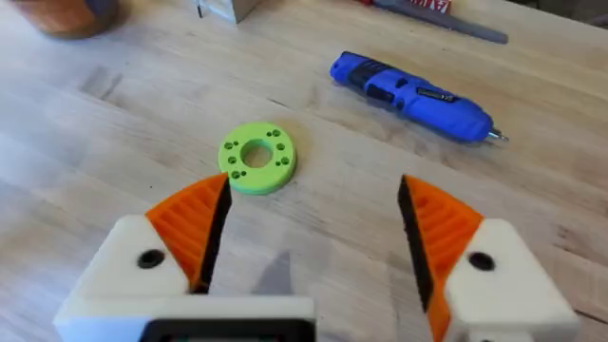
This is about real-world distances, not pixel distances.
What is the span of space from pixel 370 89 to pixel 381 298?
24.2 centimetres

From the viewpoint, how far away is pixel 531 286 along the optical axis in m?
0.133

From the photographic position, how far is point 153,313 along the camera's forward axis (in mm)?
117

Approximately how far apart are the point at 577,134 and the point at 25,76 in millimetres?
723

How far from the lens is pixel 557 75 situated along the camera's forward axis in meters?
0.475

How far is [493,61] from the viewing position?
1.588 feet

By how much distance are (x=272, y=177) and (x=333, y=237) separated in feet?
0.312

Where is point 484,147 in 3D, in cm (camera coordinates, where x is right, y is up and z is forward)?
(21.7, 2.3, 42.7)

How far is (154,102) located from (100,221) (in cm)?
16.2

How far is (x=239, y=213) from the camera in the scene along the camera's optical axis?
0.389 meters

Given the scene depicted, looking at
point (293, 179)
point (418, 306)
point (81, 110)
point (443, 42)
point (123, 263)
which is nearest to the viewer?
point (123, 263)

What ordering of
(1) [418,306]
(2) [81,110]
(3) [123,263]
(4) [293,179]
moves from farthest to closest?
1. (2) [81,110]
2. (4) [293,179]
3. (1) [418,306]
4. (3) [123,263]

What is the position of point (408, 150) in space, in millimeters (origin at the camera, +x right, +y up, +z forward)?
(123, 19, 424)

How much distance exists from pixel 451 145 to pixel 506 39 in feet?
0.661

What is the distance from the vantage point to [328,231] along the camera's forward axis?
38.1 centimetres

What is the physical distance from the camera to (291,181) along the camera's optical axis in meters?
0.405

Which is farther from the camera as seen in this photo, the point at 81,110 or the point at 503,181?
the point at 81,110

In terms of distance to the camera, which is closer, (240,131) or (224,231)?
(224,231)

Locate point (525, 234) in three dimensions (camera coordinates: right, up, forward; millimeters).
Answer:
(240, -75, 383)

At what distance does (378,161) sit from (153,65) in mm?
329

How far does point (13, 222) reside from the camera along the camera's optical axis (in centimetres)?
38.1

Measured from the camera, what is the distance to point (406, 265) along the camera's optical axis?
1.205ft

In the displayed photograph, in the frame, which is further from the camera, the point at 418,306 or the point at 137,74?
the point at 137,74
